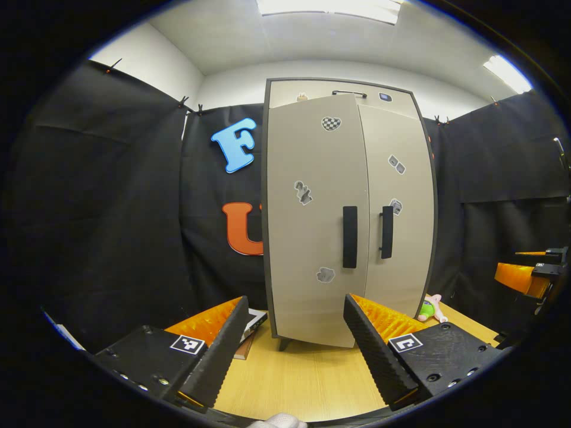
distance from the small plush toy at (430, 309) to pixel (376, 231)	554 mm.
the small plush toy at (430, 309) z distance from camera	502 mm.
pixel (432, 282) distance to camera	863 mm.
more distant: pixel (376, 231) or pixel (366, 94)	Pixel (366, 94).
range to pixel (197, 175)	966 mm.
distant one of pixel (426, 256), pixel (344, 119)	Pixel (426, 256).
